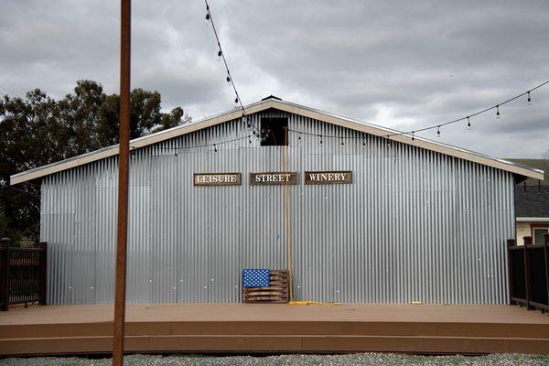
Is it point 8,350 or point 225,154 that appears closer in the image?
point 8,350

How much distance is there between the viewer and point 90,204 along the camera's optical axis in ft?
52.5

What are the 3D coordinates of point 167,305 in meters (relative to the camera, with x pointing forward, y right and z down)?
(15.18, -2.47, 2.84)

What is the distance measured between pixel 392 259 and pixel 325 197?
2170 millimetres

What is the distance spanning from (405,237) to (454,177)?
5.95 ft

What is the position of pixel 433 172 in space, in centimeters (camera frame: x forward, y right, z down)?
(1552, 377, -25)

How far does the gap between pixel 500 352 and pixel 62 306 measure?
9.67 m

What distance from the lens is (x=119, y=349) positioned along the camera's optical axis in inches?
277

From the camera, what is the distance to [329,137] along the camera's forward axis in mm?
15898

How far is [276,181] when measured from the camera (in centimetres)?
1581

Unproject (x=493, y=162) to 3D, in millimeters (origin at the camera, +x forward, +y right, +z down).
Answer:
(15102, 5061, -475)

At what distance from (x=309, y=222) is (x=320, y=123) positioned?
2.43 meters

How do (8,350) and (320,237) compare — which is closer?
(8,350)

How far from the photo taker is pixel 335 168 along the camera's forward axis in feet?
51.9

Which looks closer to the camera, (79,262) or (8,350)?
(8,350)

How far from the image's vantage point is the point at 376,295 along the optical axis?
15344mm

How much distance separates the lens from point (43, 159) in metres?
34.7

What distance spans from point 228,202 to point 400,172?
4203mm

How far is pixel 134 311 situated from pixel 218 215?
333cm

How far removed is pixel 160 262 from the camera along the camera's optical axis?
51.6 ft

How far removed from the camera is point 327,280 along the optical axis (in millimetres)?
15477
